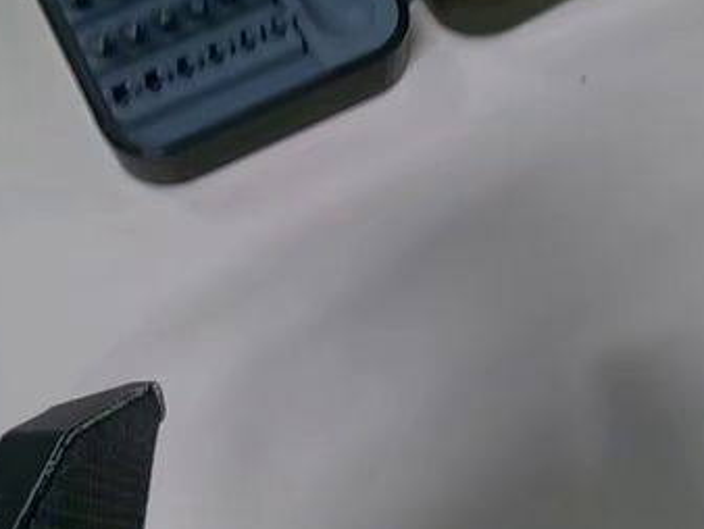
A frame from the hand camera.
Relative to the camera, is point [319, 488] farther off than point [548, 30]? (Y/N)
N.
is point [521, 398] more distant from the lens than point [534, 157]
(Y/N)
N.
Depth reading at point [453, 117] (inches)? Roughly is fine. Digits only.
8
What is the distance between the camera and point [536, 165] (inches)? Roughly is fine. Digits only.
7
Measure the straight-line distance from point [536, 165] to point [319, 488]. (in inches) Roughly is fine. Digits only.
3
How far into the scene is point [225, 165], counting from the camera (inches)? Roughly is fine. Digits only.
8
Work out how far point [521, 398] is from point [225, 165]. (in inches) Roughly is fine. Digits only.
3
